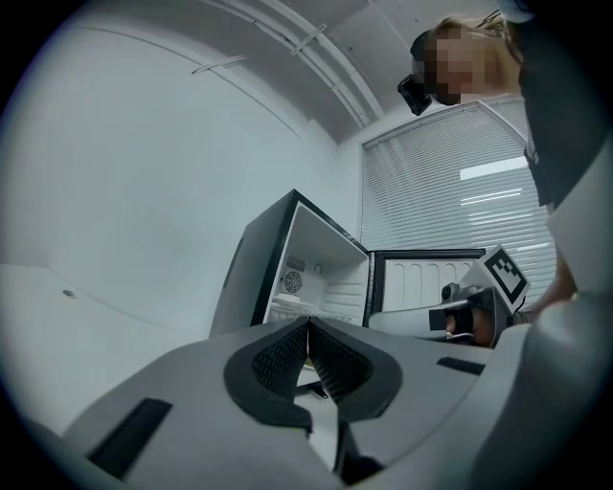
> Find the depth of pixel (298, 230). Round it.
Around 18 inches.
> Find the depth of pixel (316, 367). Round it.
Around 4 inches.
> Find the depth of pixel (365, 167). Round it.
Around 40 inches.
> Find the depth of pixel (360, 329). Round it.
Around 3 inches.
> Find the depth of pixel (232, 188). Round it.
Around 24 inches.
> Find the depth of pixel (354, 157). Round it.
Around 43 inches.
